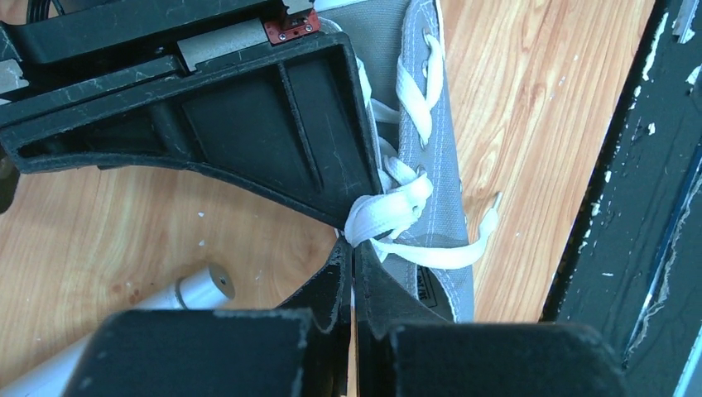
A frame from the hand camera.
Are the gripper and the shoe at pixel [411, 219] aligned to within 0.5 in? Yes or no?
No.

